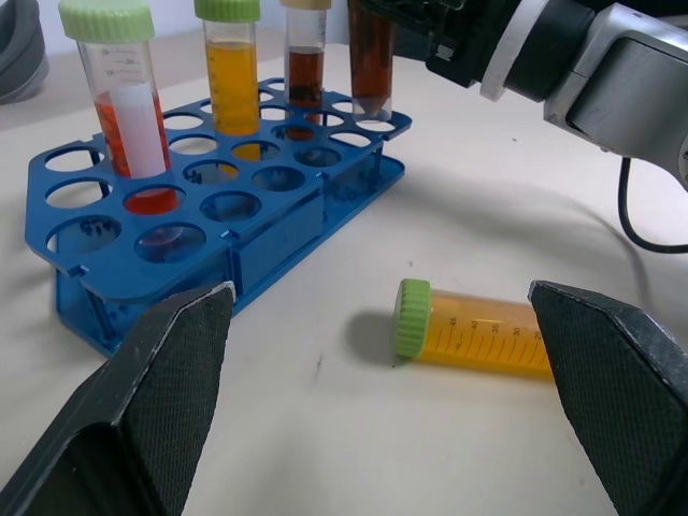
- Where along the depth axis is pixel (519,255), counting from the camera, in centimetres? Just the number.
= 26.1
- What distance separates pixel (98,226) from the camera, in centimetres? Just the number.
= 19.5
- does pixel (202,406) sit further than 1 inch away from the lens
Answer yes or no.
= Yes.
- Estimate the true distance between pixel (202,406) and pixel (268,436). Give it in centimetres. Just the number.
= 8.8
